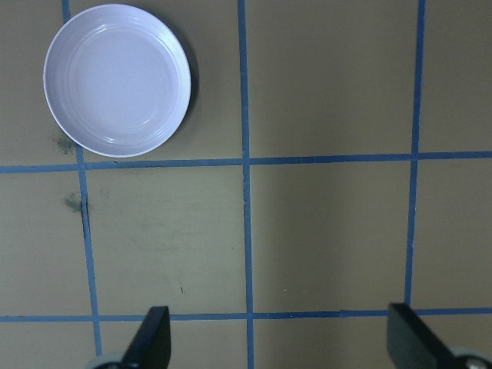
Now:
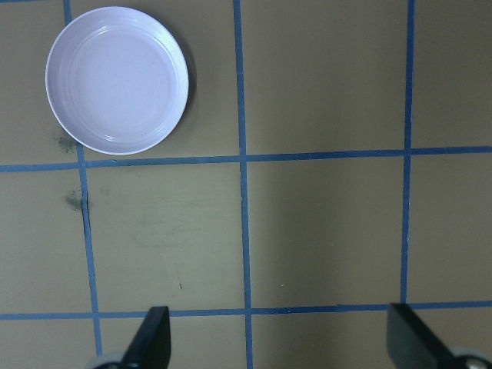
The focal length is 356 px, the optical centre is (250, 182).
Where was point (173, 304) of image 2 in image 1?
[173, 308]
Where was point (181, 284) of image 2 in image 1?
[182, 288]
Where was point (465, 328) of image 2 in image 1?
[469, 335]
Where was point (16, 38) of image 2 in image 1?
[13, 35]
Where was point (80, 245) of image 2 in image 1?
[79, 248]
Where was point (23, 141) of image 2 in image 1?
[21, 141]
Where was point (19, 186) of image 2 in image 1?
[17, 187]
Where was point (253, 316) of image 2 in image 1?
[255, 320]
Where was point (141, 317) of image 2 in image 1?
[141, 320]
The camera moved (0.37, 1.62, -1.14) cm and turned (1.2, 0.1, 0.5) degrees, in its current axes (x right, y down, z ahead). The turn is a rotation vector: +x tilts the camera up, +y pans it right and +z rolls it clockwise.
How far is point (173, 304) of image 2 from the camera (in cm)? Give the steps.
Same point in image 1: (173, 308)
Lens distortion: small
Corrected for the turn = (173, 308) rotated by (-1.2, -0.1, -0.5) degrees = (173, 317)
Disparity in y = 317 - 304 = 13 px
Pixels from centre = 317 - 182 = 135 px
Depth = (focal length · move down - pixels from centre · move ahead) / disparity = (356 · 1.62 - 135 · (-1.14)) / 13 = (576.72 - (-153.9)) / 13 = 730.62 / 13 = 56.2 cm
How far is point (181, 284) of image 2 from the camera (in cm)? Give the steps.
Same point in image 1: (182, 288)
Lens distortion: small
Corrected for the turn = (182, 288) rotated by (-1.2, -0.1, -0.5) degrees = (182, 297)
Disparity in y = 297 - 284 = 13 px
Pixels from centre = 297 - 182 = 115 px
Depth = (focal length · move down - pixels from centre · move ahead) / disparity = (356 · 1.62 - 115 · (-1.14)) / 13 = (576.72 - (-131.1)) / 13 = 707.82 / 13 = 54.4 cm
